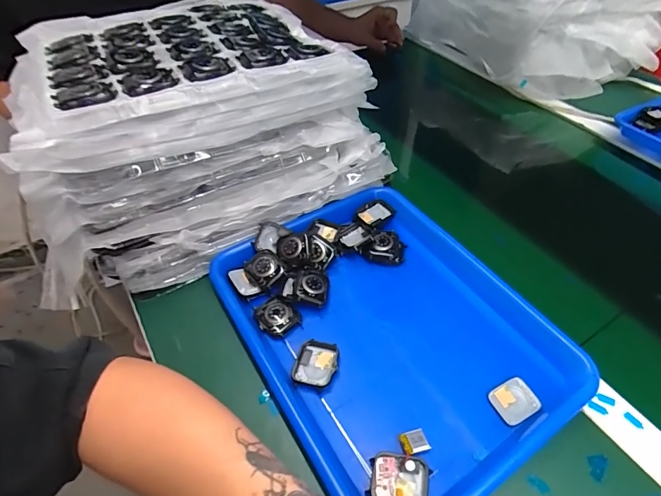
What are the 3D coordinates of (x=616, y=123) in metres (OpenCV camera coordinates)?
(0.463, -0.202, 0.622)

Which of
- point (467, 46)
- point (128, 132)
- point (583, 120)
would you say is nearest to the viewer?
point (128, 132)

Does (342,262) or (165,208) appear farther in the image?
(342,262)

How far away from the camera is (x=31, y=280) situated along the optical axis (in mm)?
1451

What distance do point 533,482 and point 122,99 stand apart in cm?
47.2

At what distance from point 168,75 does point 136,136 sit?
71mm

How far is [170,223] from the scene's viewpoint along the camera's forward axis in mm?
431

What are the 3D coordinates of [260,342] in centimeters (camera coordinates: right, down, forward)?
(-6.7, 9.2, 40.5)

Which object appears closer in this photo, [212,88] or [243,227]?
[212,88]

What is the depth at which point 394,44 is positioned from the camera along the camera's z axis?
2.736 ft

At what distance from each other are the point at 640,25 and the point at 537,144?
269 millimetres

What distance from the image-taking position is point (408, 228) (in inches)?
19.21

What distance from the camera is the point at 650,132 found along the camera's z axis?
59.9cm

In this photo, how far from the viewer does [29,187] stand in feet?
1.252

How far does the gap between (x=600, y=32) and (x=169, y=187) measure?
2.500 feet

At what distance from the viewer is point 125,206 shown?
0.419 meters

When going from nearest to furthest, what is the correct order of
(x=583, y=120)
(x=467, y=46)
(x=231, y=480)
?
(x=231, y=480), (x=583, y=120), (x=467, y=46)

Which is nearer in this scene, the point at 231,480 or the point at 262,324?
the point at 231,480

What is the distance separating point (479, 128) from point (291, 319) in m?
0.607

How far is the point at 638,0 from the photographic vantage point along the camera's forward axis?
2.228 ft

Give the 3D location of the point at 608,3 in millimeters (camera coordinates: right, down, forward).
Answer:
(480, -423, 664)

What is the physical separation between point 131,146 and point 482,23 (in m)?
0.631

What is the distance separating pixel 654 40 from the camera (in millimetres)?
711
